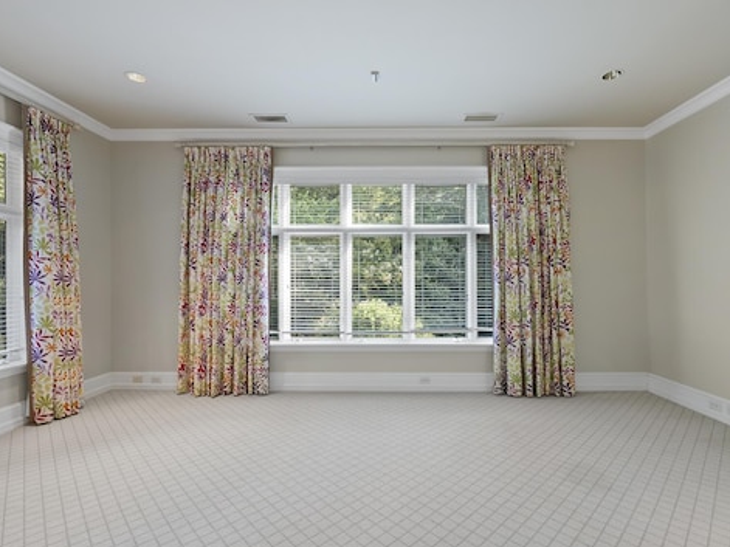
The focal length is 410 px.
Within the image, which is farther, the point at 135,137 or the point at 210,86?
the point at 135,137

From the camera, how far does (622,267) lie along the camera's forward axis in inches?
175

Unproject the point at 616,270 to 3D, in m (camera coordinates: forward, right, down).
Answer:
(4.44, 2.77, -0.03)

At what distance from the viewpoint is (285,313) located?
477 cm

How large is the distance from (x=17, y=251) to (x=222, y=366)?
6.73 feet

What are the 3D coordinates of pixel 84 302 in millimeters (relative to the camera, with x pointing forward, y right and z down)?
(4394, -2879, 308)

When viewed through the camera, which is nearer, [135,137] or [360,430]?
[360,430]

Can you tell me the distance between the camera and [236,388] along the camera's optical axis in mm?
4459

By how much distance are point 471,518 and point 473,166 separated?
3.58m

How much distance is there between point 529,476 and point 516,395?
1848mm

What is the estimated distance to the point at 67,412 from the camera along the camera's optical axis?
3839 mm

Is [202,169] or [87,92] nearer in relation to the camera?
[87,92]

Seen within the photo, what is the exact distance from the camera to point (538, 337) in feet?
14.2

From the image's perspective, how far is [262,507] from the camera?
7.47 ft

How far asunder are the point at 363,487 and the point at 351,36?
2.92 metres

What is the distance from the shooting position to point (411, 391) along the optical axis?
452cm

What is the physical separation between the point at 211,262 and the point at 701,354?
4.93 m

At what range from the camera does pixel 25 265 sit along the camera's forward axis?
12.1ft

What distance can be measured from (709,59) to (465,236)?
251cm

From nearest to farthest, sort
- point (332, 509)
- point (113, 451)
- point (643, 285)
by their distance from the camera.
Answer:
1. point (332, 509)
2. point (113, 451)
3. point (643, 285)

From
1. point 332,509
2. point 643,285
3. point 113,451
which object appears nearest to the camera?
point 332,509

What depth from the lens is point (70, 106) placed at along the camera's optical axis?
4.16 meters

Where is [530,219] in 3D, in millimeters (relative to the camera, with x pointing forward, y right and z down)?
(4417, 1803, -584)
